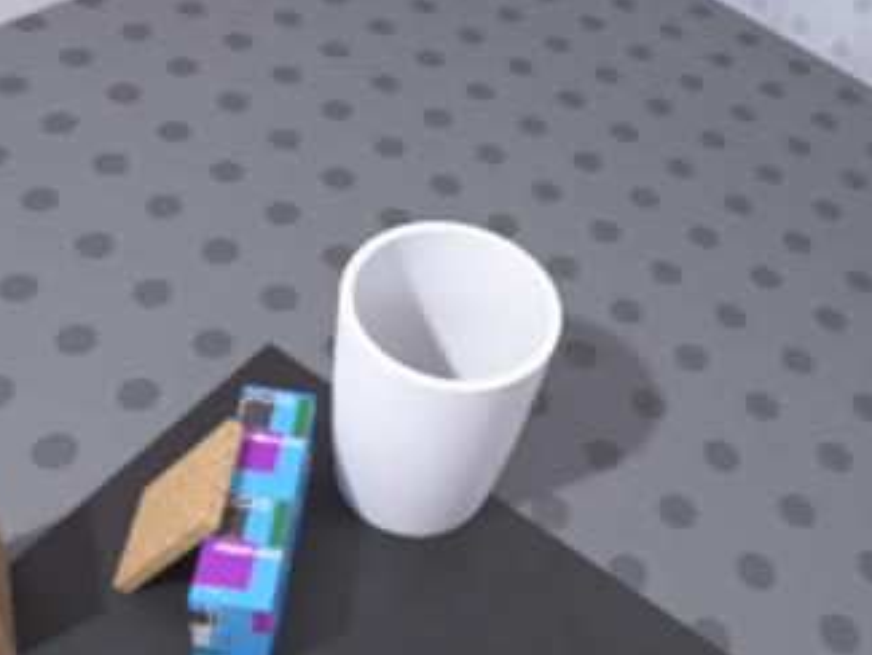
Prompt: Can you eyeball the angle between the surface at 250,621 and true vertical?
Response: 1°.

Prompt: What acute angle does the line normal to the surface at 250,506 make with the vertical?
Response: 0°.

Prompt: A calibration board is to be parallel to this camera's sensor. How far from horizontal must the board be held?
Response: 41°.

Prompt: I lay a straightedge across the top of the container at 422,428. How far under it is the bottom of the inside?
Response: 0.147 m.

